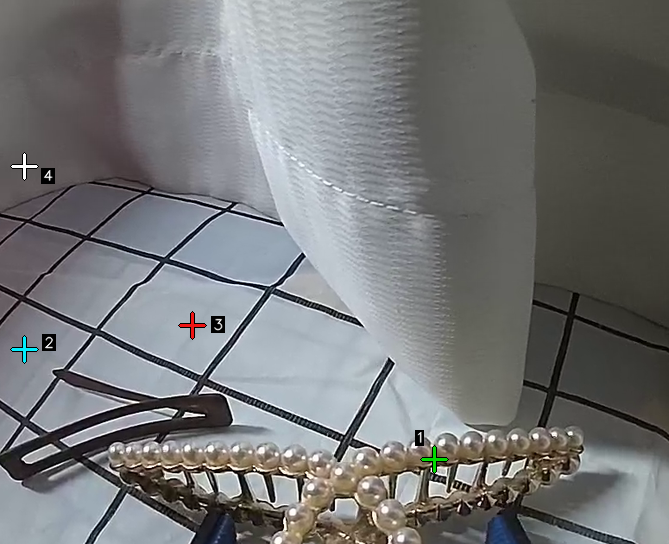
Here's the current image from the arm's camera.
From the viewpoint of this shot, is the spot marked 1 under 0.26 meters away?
yes
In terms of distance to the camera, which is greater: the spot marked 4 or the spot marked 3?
the spot marked 4
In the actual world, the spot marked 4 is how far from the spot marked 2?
0.120 meters
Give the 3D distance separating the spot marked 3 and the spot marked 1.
0.105 meters
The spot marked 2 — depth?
0.181 meters
